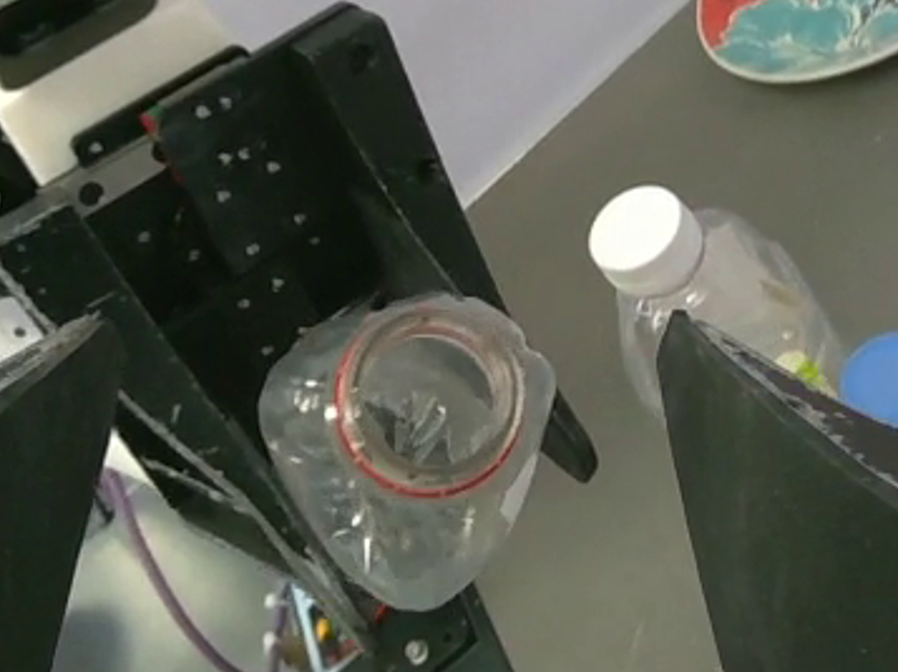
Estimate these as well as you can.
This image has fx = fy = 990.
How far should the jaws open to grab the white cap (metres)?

0.043 m

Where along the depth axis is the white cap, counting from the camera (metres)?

0.370 m

